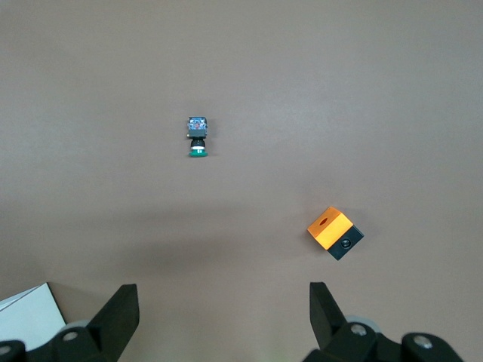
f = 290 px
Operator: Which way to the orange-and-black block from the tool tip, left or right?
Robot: Right.
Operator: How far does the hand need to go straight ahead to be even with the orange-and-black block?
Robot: 38.6 centimetres.
